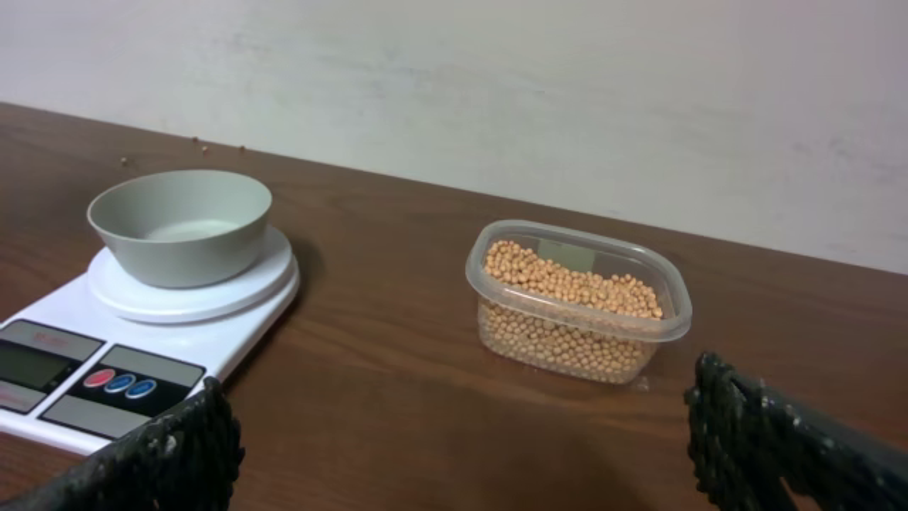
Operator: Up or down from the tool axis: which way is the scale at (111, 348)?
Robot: It's down in the gripper's frame.
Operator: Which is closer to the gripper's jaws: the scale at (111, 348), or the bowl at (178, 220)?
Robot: The answer is the scale.
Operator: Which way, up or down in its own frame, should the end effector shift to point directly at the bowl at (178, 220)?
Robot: It's down in the gripper's frame.
